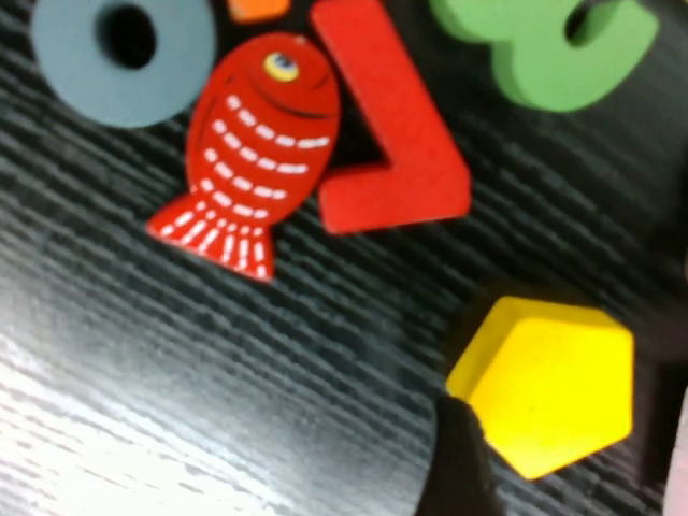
> For someone being photographed and looking back at this camera, is the small yellow pentagon block at (543, 373) on their left or right?
left
> Is the left half of the image free of the small yellow pentagon block at (543, 373)?
yes
> If your eyes travel up the frame, which of the small yellow pentagon block at (543, 373) or the red fish is the final one they meet?
the red fish
> Trimming the image upward from its lower edge, which of the red fish or the small yellow pentagon block at (543, 373) is the first to be trimmed off?
the small yellow pentagon block
